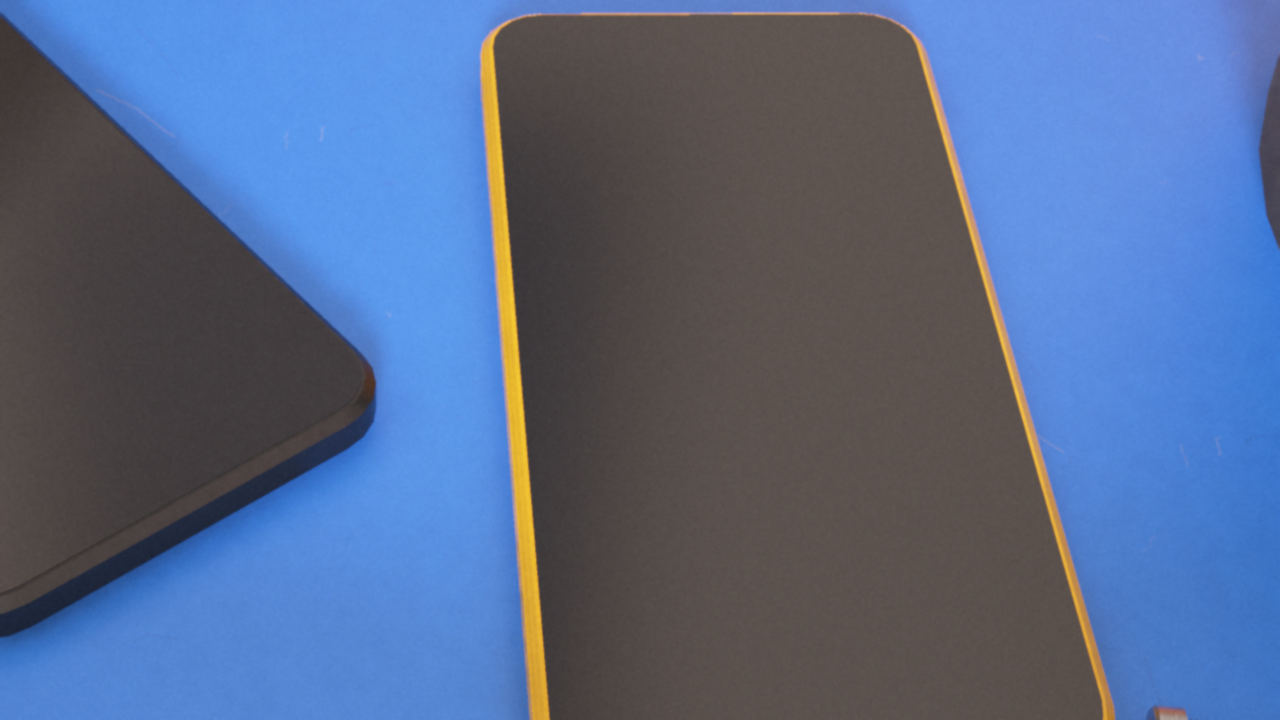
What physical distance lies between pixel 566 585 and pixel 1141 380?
10.3 centimetres

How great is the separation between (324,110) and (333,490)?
0.277ft

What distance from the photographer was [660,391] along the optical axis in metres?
0.35

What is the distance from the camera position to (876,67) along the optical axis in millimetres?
402

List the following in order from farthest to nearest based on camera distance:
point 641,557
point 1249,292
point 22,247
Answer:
point 1249,292, point 22,247, point 641,557

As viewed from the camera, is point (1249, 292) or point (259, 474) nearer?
point (259, 474)

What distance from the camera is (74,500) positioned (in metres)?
0.32

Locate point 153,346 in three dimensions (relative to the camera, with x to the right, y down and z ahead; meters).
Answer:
(-0.071, -0.002, 0.345)

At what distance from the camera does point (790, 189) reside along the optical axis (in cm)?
37.9

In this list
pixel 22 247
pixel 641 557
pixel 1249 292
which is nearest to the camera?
pixel 641 557

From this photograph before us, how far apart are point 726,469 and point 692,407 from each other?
1.3 centimetres

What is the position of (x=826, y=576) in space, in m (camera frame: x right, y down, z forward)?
(0.026, 0.030, 0.324)

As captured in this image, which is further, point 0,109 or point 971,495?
point 0,109

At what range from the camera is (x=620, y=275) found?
36.2 centimetres

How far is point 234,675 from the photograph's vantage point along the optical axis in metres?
0.32

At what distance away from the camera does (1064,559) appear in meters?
0.33

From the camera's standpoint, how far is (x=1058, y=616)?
12.66 inches

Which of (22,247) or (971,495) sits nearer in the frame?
(971,495)

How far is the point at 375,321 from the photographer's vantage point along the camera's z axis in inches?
14.30

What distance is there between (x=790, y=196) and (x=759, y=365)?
1.52 inches

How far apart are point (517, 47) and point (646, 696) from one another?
13.5 cm

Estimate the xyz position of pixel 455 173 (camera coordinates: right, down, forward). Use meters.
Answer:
(-0.030, -0.031, 0.388)

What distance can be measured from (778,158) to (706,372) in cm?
5.1
